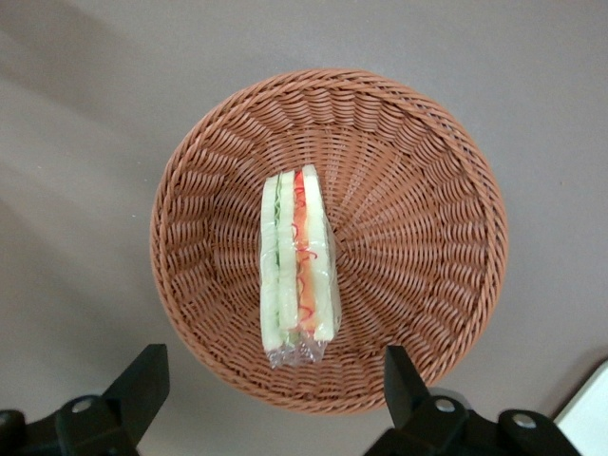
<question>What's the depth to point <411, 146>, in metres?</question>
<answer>~0.310 meters.</answer>
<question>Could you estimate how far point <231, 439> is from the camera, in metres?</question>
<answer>~0.408 meters.</answer>
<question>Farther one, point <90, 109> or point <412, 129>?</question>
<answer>Point <90, 109>.</answer>
